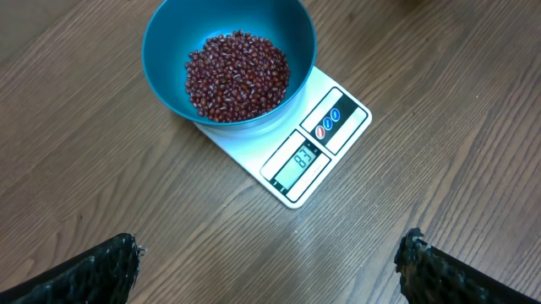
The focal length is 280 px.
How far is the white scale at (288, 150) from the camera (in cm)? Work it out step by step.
Real size ≈ 15.0 cm
Edge pixels: (245, 168), (326, 76)
Size in the image = √((326 − 245)² + (168 − 76)²) = 123 px
Distance from the camera = focal length × real size ÷ size in the image = 280 × 15.0 ÷ 123 = 34.1 cm
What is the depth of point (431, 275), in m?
0.078
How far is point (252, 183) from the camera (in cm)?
32.8
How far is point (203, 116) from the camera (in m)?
0.303
